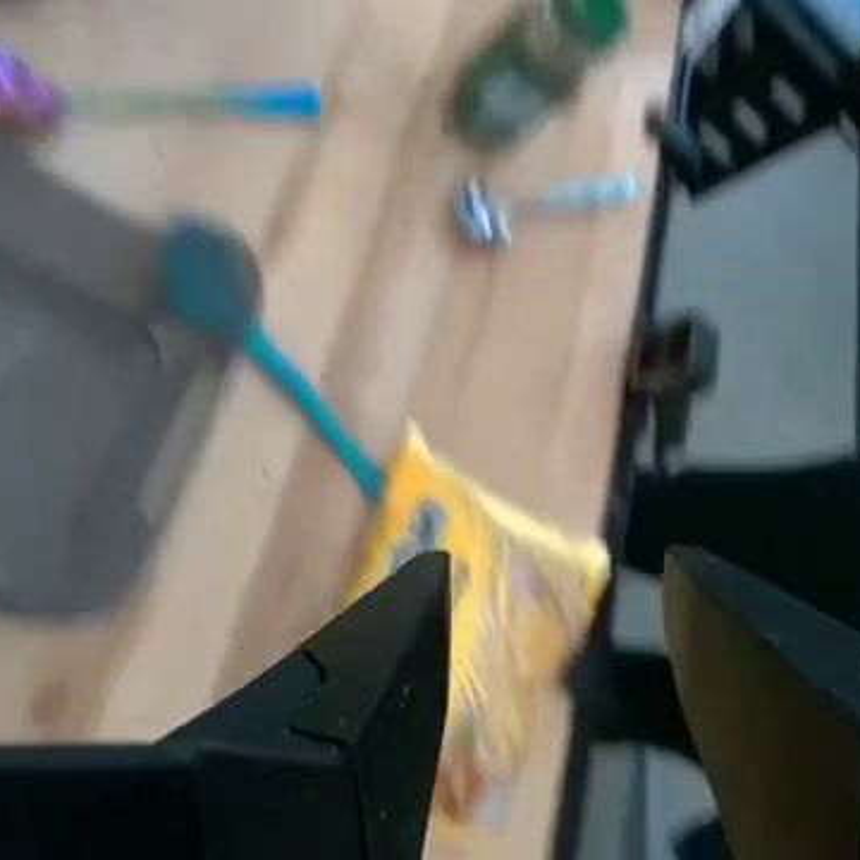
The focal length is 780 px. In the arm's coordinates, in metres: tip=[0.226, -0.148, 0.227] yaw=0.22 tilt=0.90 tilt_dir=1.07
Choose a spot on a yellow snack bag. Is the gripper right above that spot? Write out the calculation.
Yellow snack bag: at (529, 572)
Going straight down, the gripper lands at: (101, 627)
Error right in the picture ≈ 0.176 m
Error up in the picture ≈ 0.029 m
Picture right, in the arm's axes = (cos(yaw), sin(yaw)) = (cos(0.22), sin(0.22)) = (0.976, 0.218)
Picture up, in the arm's axes = (-sin(yaw), cos(yaw)) = (-0.218, 0.976)
Move = error right * picture right + error up * picture up = 0.176 * (0.976, 0.218) + 0.029 * (-0.218, 0.976) = (0.165, 0.067) m
Goal = tip + move = (0.226, -0.148) + (0.165, 0.067) = (0.391, -0.081) m
Length of the move = sqrt(0.165^2 + 0.067^2) = 0.178 m
Lined up (within 0.02 m)? 0.178 >= 0.02, so no
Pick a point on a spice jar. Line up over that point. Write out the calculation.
Spice jar: at (517, 82)
Going straight down, the gripper lands at: (101, 627)
Error right in the picture ≈ 0.150 m
Error up in the picture ≈ 0.277 m
Picture right, in the arm's axes = (cos(yaw), sin(yaw)) = (cos(0.22), sin(0.22)) = (0.976, 0.218)
Picture up, in the arm's axes = (-sin(yaw), cos(yaw)) = (-0.218, 0.976)
Move = error right * picture right + error up * picture up = 0.150 * (0.976, 0.218) + 0.277 * (-0.218, 0.976) = (0.086, 0.303) m
Goal = tip + move = (0.226, -0.148) + (0.086, 0.303) = (0.312, 0.155) m
Length of the move = sqrt(0.086^2 + 0.303^2) = 0.315 m
Lined up to begin with (within 0.02 m)? 0.315 >= 0.02, so no
